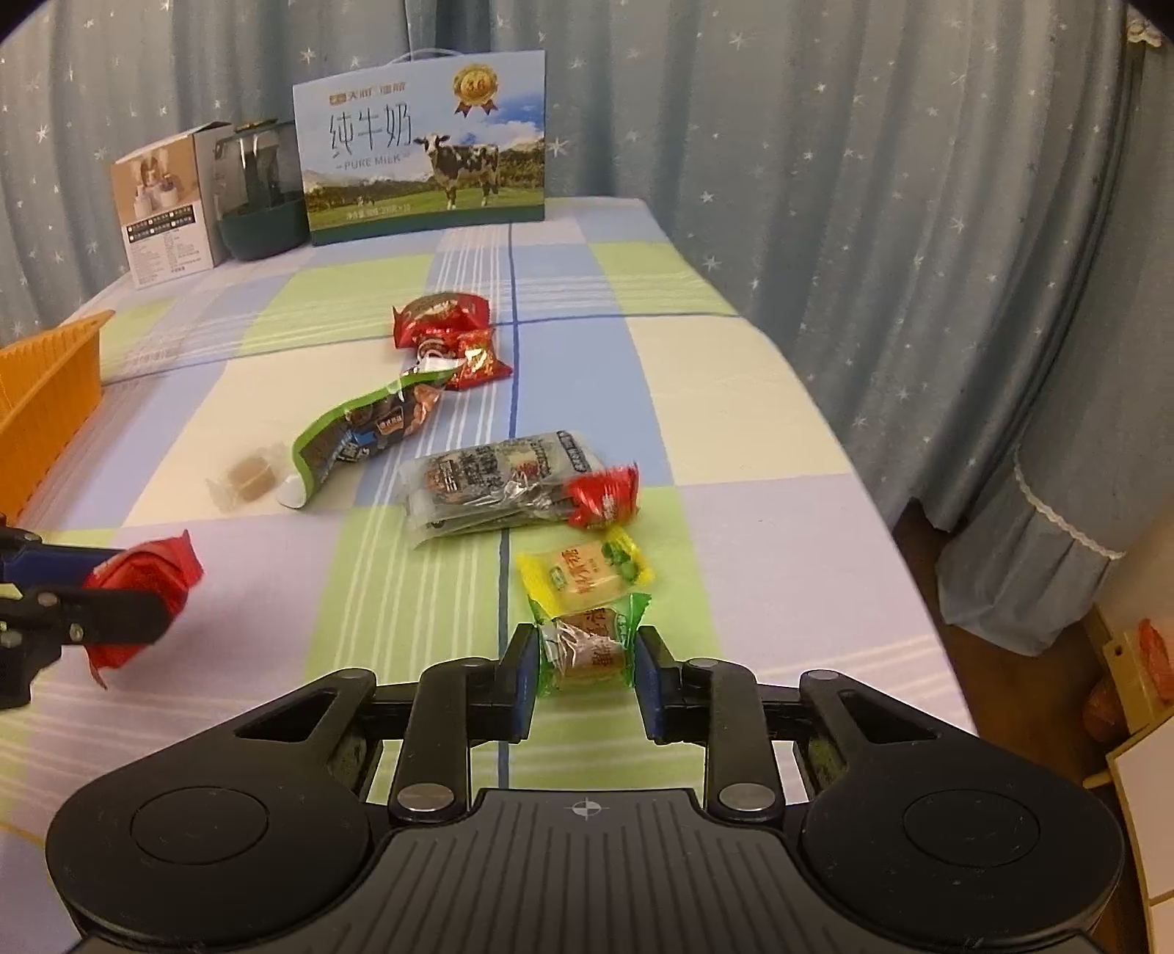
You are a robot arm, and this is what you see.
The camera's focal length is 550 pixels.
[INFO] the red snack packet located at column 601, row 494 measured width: 24mm
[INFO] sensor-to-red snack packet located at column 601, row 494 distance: 202mm
